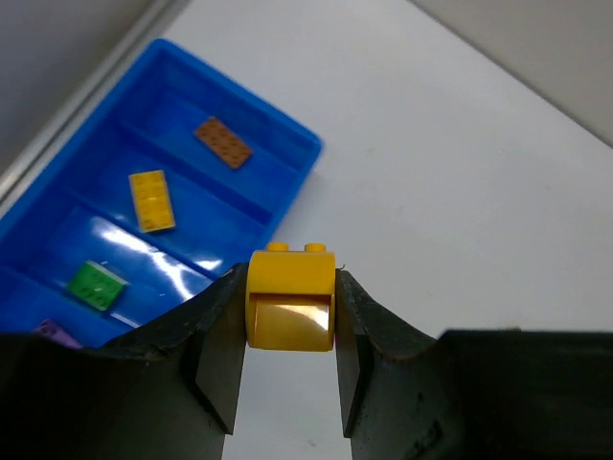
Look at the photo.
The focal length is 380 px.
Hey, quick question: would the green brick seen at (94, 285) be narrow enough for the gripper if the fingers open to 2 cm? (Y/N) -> N
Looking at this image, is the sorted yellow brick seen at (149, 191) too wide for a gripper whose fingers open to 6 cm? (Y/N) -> N
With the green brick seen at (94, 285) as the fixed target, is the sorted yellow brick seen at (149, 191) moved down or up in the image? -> down
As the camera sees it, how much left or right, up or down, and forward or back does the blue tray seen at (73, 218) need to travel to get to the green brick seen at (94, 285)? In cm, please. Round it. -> 3 right; 7 down; 2 back
